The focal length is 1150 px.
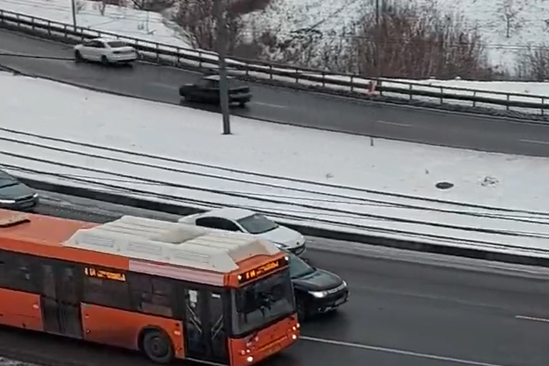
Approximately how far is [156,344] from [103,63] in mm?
32022

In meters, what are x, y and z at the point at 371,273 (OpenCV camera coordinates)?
(1.98, 1.86, 23.65)

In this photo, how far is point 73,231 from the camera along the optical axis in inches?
774

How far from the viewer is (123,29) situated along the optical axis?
199ft

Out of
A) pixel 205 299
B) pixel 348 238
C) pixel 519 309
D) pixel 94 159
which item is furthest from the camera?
pixel 94 159

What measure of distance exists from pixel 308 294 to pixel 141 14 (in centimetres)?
4967

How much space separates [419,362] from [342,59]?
51440mm

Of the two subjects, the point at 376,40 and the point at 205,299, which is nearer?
the point at 205,299

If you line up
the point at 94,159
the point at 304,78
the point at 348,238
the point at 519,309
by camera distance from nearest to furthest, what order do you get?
the point at 519,309, the point at 348,238, the point at 94,159, the point at 304,78

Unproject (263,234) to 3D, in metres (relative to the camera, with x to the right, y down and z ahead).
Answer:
(-0.22, 1.07, 23.72)

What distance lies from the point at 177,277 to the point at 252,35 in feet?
204

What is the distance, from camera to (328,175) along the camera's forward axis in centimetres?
3400

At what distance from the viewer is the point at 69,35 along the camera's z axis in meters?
54.1

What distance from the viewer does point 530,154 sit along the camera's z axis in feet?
117

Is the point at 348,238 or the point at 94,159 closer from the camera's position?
the point at 348,238

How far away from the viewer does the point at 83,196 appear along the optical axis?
3000 cm

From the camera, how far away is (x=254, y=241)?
1838 cm

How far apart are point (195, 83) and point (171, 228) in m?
25.0

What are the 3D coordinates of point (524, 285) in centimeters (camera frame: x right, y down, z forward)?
(492, 203, 2293)

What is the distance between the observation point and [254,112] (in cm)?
4166

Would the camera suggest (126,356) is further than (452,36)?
No

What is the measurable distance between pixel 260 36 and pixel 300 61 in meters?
7.53

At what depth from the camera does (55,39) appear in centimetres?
5366
